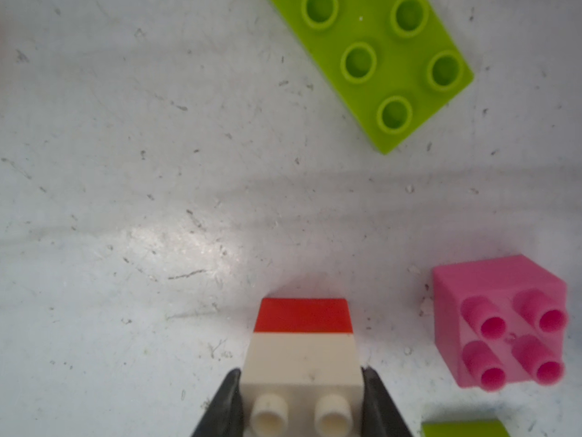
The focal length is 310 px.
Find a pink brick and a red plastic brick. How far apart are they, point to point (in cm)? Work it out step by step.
Pink brick: pixel (501, 300), depth: about 8.1 cm
Red plastic brick: pixel (285, 314), depth: about 9.6 cm
Gap across the image: about 5.8 cm
Depth gap = 9.6 - 8.1 = 1.5 cm
Distance = sqrt(gap across the image^2 + depth gap^2) = sqrt(5.8^2 + 1.5^2) = 6.0 cm
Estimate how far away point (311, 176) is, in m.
0.091
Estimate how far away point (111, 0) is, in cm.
8.0
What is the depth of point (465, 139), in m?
0.088
